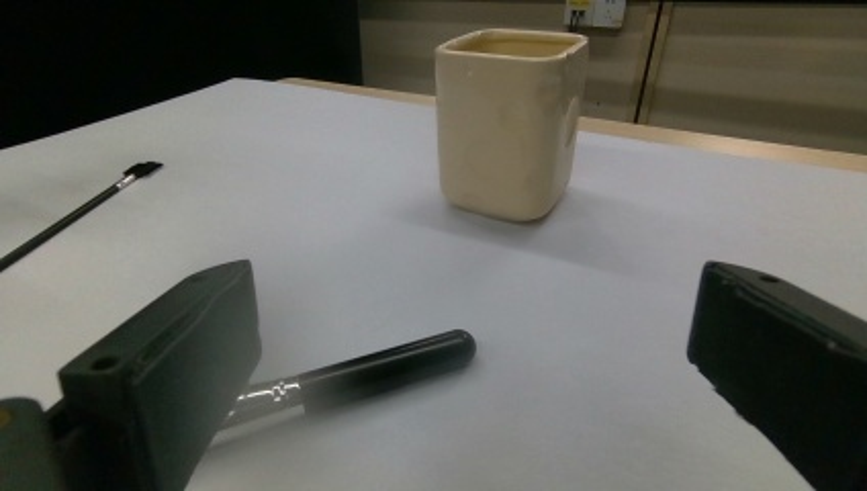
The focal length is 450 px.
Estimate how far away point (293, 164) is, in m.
0.402
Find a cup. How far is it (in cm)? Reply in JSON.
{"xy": [512, 123], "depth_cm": 26.0}
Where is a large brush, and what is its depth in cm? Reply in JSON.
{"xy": [358, 375], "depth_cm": 18.8}
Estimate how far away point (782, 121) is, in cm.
125.3
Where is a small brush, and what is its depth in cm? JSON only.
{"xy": [82, 211], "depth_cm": 34.5}
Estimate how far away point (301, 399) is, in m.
0.180
